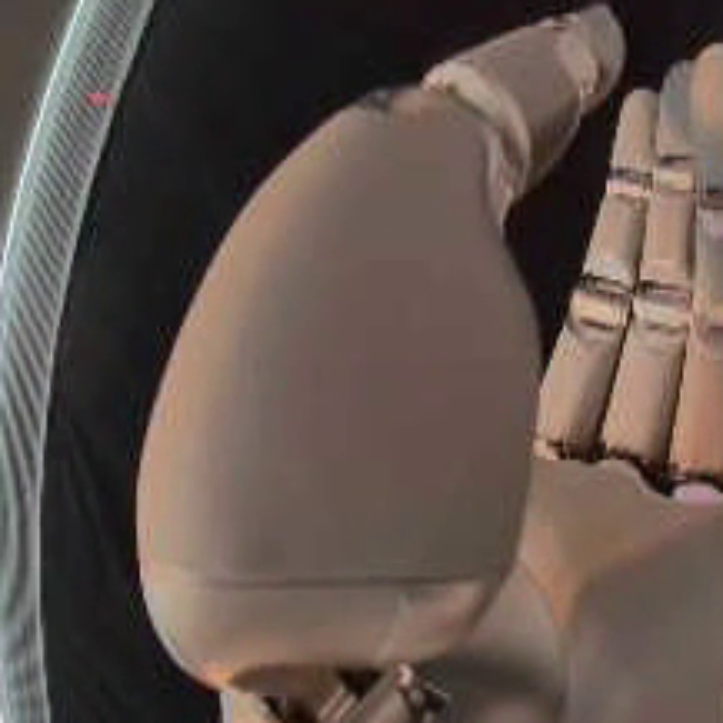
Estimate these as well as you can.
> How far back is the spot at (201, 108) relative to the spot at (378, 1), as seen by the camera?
31 cm
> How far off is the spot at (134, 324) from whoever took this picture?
136 cm
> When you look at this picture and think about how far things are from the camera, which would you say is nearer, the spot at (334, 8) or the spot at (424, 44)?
the spot at (424, 44)
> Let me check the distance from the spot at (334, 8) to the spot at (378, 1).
13 cm
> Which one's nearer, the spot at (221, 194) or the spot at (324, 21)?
the spot at (324, 21)
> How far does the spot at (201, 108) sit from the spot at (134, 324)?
55 cm
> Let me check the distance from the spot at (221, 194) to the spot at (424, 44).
62 cm
